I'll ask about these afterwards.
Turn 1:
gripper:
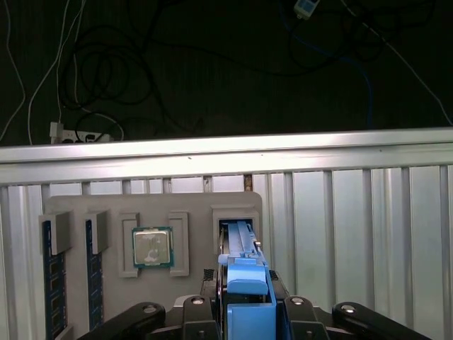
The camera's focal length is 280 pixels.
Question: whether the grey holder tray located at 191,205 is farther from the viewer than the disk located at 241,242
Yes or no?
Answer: Yes.

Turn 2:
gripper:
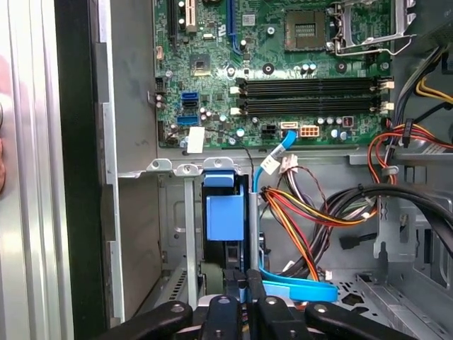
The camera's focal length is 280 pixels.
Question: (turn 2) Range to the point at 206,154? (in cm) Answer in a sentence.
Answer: The camera sees the point at 206,154 at a depth of 30.9 centimetres.

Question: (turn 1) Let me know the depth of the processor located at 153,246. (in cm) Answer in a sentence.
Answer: Measured from the camera, the processor located at 153,246 is 25.5 centimetres away.

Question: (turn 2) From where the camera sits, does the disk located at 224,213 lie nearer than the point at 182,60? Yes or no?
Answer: Yes.

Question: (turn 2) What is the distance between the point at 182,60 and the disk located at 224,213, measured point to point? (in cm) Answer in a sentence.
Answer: A straight line from the point at 182,60 to the disk located at 224,213 would be 20.3 centimetres long.

